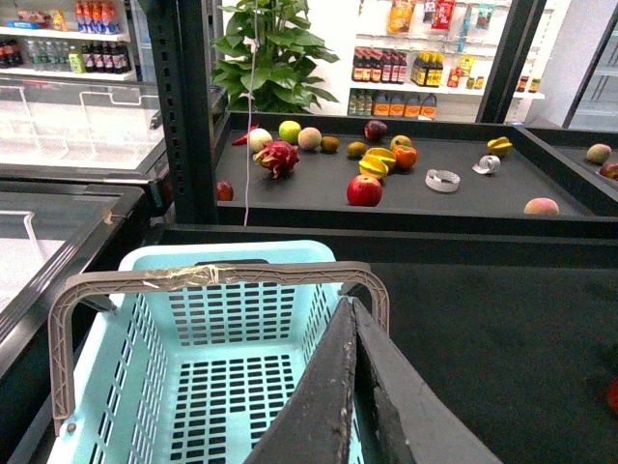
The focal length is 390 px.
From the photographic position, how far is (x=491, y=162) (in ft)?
4.32

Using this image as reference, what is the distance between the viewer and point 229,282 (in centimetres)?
32.2

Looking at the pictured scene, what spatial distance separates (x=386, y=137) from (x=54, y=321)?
1.40 meters

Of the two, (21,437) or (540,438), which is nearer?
(21,437)

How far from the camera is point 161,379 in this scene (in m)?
0.55

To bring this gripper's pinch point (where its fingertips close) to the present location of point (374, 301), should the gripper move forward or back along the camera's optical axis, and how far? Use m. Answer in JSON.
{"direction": "forward", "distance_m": 0.252}

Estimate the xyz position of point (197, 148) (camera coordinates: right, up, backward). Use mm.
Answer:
(-221, 176, -762)

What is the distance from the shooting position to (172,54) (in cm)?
63.9

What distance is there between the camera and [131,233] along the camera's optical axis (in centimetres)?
70.3

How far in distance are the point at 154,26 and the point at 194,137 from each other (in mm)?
198

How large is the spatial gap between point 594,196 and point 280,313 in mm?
1069

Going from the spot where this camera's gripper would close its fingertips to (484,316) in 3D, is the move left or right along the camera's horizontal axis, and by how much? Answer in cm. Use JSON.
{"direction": "right", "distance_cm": 33.1}

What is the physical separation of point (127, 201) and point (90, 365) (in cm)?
42.1

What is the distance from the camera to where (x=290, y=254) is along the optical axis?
0.56m

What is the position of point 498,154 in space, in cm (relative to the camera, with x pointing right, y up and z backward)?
(71.6, 31.4, -144.7)

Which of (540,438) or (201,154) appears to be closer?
(540,438)

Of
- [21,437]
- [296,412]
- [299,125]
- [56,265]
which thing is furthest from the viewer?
[299,125]

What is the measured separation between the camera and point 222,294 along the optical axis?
581 millimetres

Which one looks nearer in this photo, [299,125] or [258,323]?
[258,323]

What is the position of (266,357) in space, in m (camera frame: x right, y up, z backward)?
(-0.071, -0.196, -0.633)

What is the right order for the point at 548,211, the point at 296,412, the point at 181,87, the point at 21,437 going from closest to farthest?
the point at 296,412, the point at 21,437, the point at 181,87, the point at 548,211

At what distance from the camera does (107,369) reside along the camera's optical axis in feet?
1.27

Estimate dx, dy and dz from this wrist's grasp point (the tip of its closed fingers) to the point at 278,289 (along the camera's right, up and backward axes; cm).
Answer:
(-5.7, -6.2, -49.5)

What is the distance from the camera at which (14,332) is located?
43.9cm

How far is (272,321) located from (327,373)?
0.57 metres

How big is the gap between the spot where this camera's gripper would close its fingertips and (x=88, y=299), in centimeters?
33.2

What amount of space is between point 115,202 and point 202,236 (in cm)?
17.8
